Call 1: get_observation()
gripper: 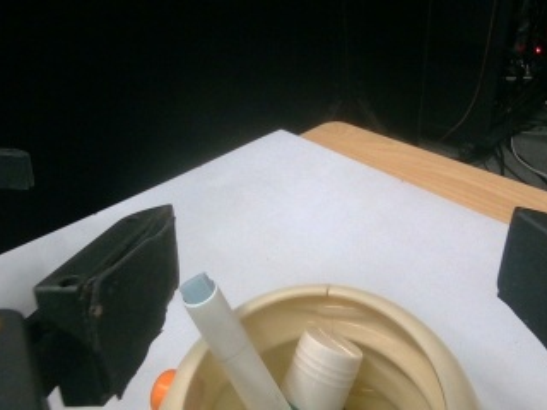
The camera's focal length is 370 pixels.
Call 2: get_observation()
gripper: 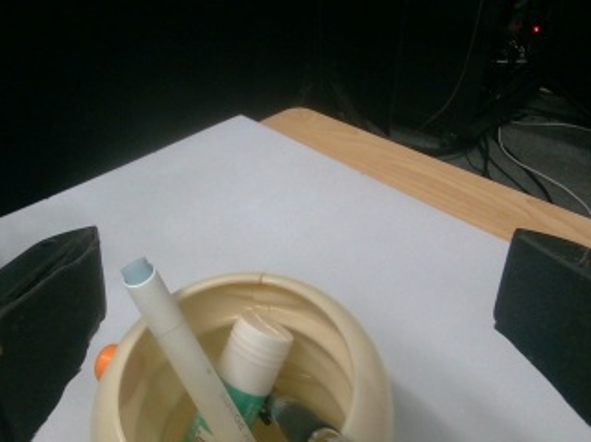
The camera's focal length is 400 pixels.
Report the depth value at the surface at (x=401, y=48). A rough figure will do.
Looks like 136 centimetres.

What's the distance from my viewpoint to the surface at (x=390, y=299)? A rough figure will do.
28 centimetres or so.

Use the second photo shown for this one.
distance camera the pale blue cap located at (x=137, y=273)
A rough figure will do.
Somewhere near 14 centimetres.

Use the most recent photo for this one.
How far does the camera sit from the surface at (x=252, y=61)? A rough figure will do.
111 centimetres from the camera.

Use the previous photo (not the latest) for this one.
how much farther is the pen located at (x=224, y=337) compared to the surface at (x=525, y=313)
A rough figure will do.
4 centimetres.

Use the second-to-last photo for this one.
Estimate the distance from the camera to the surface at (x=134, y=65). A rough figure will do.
I'd say 71 centimetres.

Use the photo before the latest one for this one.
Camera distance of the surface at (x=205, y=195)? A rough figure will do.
Somewhere near 40 centimetres.

